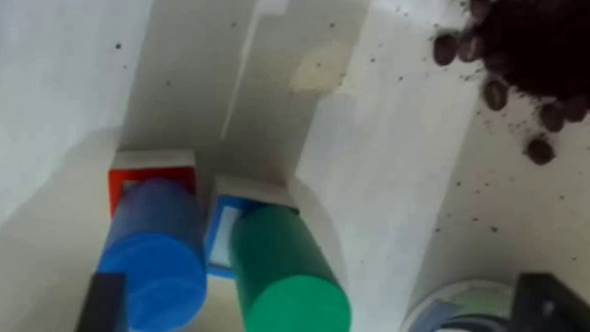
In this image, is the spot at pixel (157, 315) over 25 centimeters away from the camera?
no

